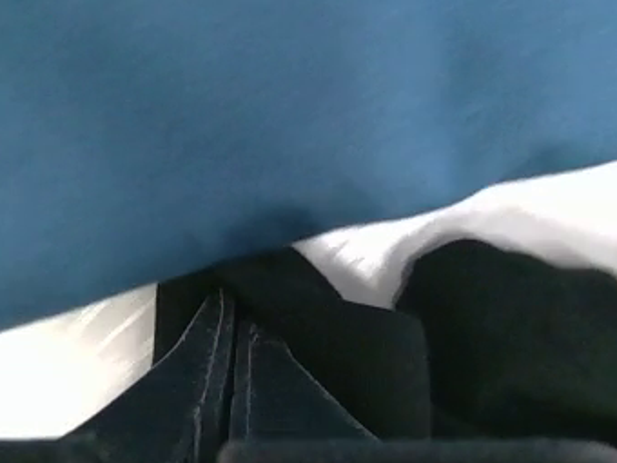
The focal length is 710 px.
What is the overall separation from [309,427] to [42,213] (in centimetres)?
8.0

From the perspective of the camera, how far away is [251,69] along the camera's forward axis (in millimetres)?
135

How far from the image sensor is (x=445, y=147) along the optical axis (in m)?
0.147

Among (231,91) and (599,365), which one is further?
(599,365)

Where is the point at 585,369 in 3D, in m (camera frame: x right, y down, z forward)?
(0.060, 0.030, 0.157)

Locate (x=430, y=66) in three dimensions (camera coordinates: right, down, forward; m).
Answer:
(0.024, -0.033, 0.141)

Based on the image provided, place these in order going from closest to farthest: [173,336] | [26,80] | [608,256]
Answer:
[26,80], [173,336], [608,256]

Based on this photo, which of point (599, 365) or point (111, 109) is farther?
point (599, 365)

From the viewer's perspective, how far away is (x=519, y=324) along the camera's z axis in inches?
6.16

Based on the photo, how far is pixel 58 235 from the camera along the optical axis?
0.455 feet

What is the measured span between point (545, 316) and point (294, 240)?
58mm

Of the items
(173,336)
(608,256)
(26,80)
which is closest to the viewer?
(26,80)

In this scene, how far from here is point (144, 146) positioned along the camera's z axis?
0.136 meters

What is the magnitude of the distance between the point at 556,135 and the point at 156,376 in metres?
0.099

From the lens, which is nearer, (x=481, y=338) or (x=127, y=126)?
(x=127, y=126)

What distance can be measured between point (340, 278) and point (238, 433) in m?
0.080

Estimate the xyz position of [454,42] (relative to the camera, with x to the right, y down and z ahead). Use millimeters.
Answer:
(29, -37, 141)

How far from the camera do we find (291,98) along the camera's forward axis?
13.8cm

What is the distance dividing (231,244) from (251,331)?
0.096 feet

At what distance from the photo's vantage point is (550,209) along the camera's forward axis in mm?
163

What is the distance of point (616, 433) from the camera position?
0.160 meters

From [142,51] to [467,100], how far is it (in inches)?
2.56

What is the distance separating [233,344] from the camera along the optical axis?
0.378 feet
